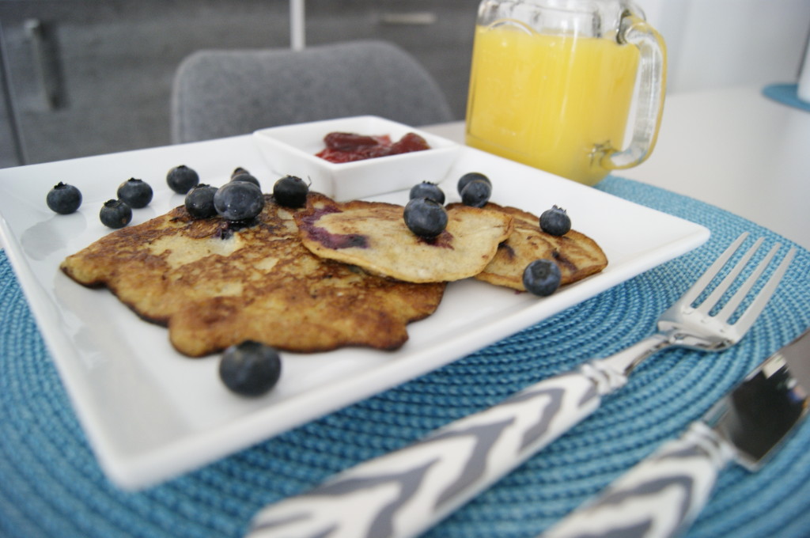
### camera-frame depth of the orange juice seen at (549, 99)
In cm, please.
Approximately 31.7 cm

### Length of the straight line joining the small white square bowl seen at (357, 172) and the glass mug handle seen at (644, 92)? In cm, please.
Approximately 13.3 cm

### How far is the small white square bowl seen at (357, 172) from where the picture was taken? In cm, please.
Approximately 30.1 cm

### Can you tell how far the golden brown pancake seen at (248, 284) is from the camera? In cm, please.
Approximately 22.3 cm

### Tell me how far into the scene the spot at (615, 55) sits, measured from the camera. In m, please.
Approximately 0.313 m

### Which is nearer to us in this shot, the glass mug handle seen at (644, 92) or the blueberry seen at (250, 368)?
The blueberry

